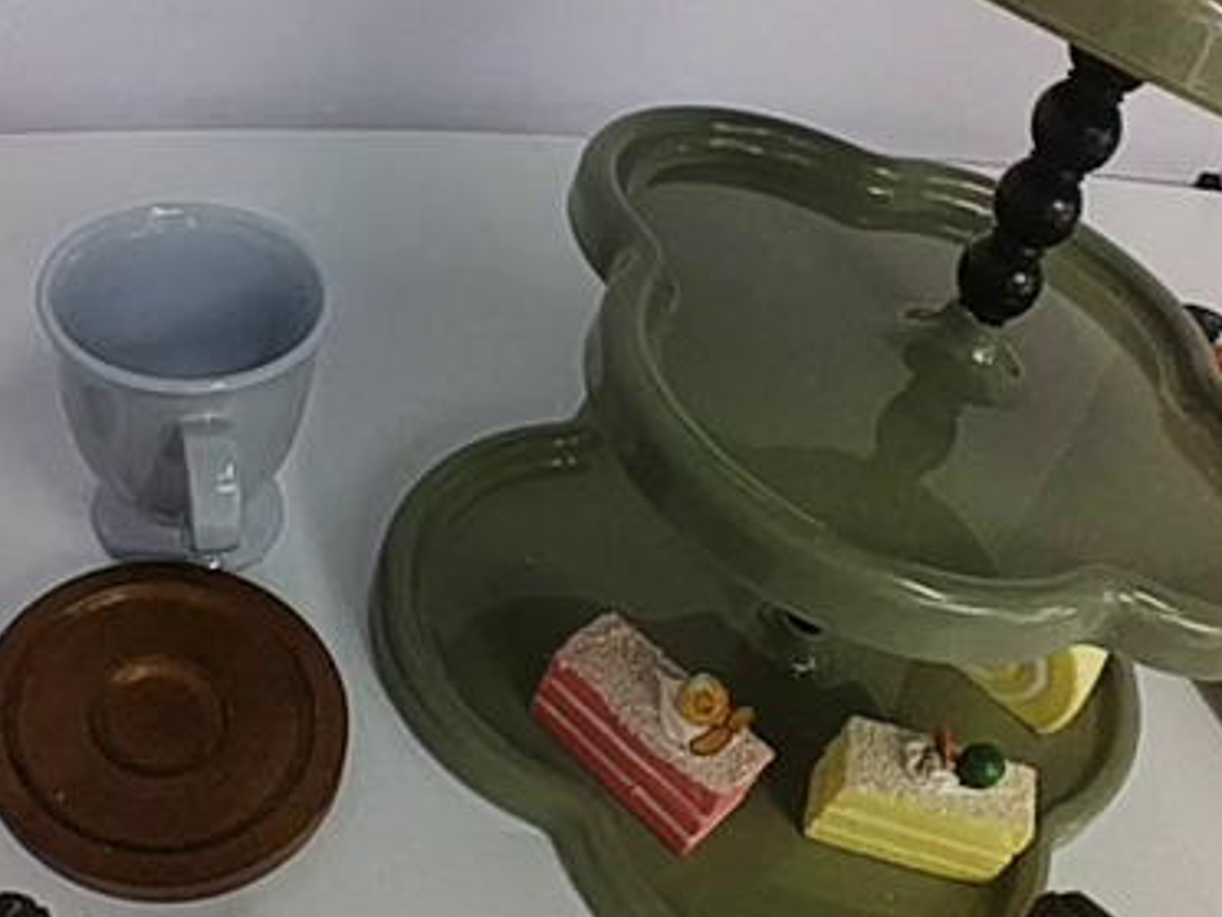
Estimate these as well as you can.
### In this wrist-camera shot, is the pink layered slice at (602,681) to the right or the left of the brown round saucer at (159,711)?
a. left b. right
b

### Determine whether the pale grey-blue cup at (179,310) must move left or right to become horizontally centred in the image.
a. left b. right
b

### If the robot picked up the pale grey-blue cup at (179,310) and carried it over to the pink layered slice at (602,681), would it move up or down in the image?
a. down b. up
a

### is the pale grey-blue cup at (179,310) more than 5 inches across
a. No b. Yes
a

